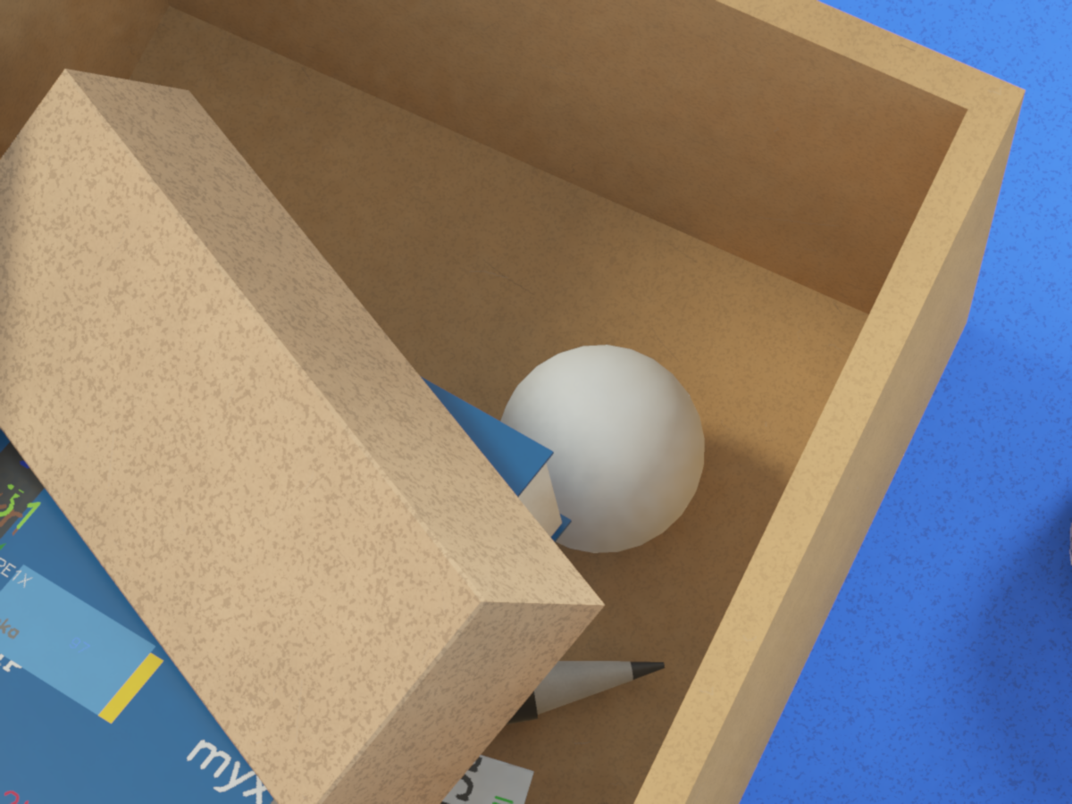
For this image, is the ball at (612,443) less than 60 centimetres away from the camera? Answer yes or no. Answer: No.
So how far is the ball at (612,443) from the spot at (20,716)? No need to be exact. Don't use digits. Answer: Nineteen centimetres.
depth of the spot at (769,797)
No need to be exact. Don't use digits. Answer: One hundred seventeen centimetres.
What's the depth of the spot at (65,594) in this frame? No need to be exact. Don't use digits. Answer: One hundred six centimetres.
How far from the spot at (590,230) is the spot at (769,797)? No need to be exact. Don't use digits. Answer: Seventeen centimetres.
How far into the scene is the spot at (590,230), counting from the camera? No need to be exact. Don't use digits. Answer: One hundred twenty-two centimetres.
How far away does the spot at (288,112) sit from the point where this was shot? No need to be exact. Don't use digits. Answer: One hundred twenty-three centimetres.
